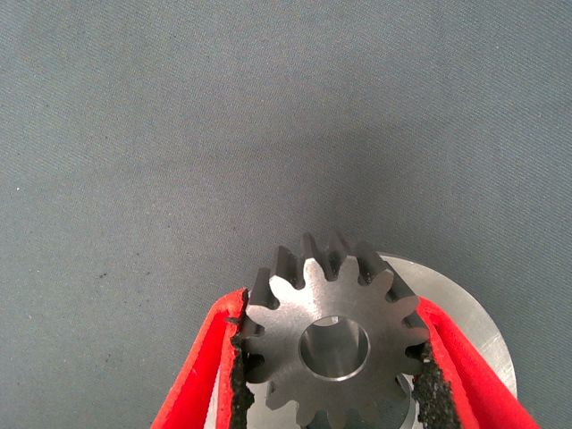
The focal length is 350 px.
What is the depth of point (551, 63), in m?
0.15
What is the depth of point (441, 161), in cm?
15.0
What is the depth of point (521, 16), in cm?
14.4
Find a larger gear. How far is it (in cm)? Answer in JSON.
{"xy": [332, 326], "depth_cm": 8.6}
